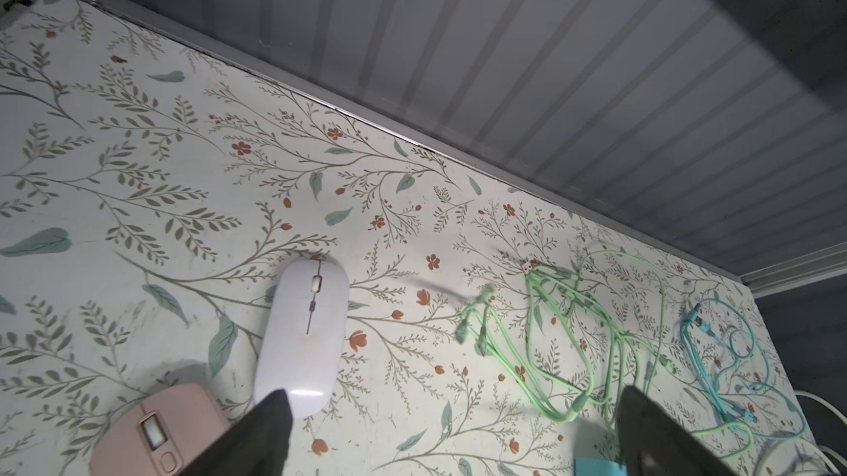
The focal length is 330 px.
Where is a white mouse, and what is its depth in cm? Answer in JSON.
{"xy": [301, 335], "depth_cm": 24.6}
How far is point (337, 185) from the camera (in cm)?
34.3
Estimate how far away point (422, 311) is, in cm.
32.5
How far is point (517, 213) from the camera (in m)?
0.453
